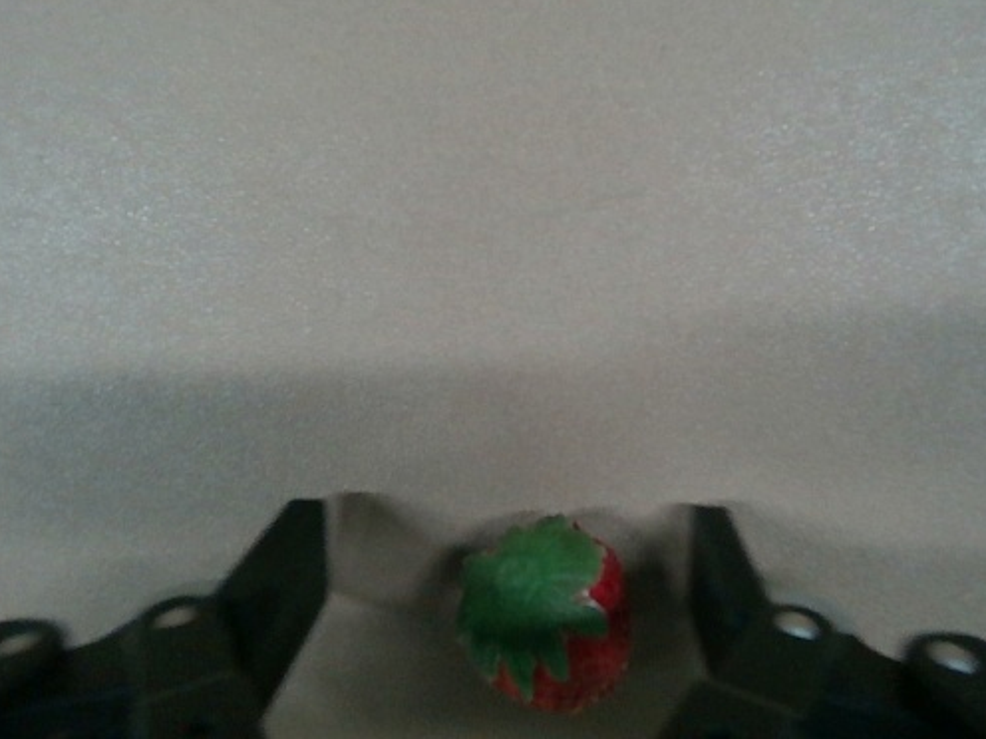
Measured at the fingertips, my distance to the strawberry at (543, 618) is 42 mm.
